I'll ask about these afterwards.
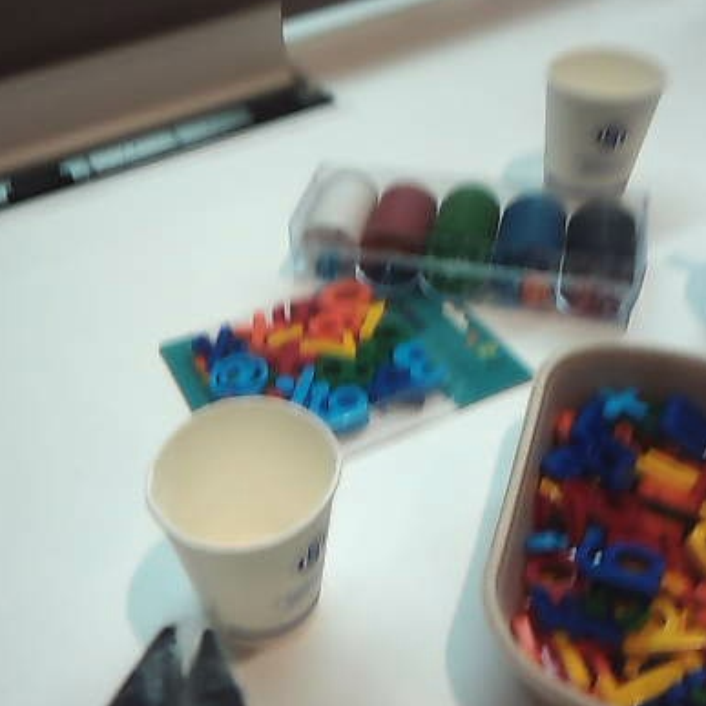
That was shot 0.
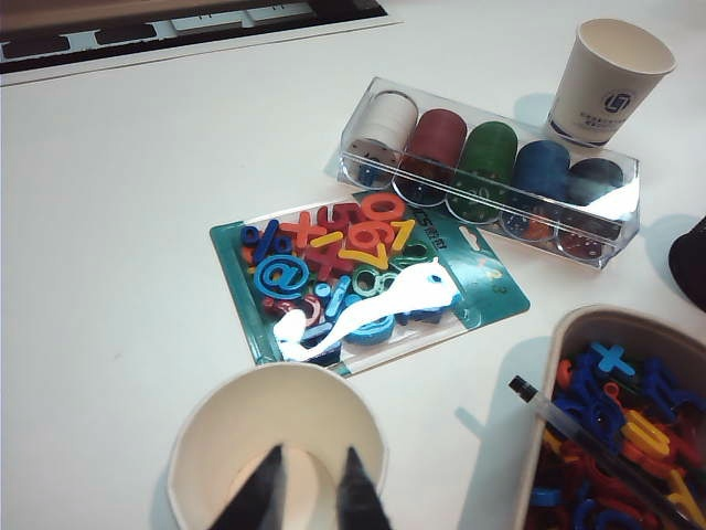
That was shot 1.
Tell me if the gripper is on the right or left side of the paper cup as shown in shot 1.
left
